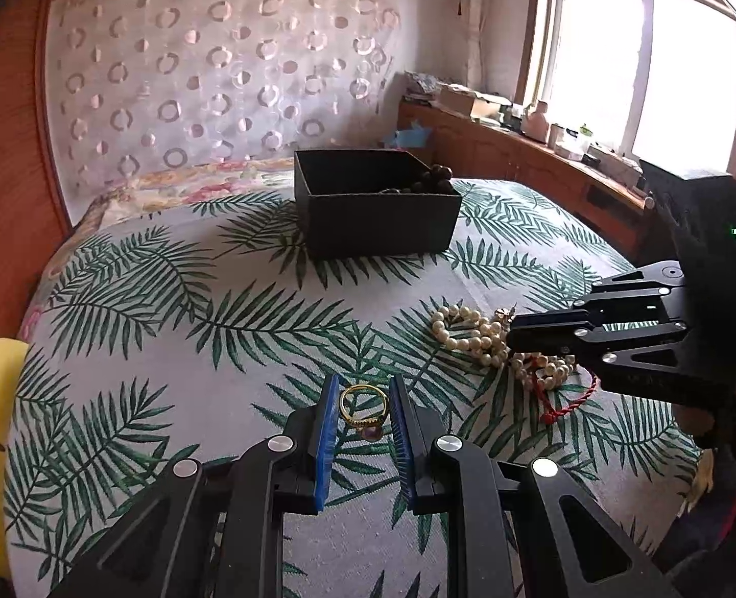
What's the distance to the surface at (x=150, y=434) from the camera position in metres? Roughly is fine. 0.12
Between the surface at (x=445, y=444) and the surface at (x=419, y=116), what's closest to the camera? surface at (x=445, y=444)
Using depth, how far is the surface at (x=622, y=367) from the surface at (x=543, y=220) in metres? Roughly is fine. 0.33
Does the surface at (x=622, y=367) sit beyond the 0.07 meters mark from the camera? Write 1 for yes and 0 for no. 1
Tell me the distance between the camera and the surface at (x=527, y=488). Give it in metres. Roughly is fine. 0.06
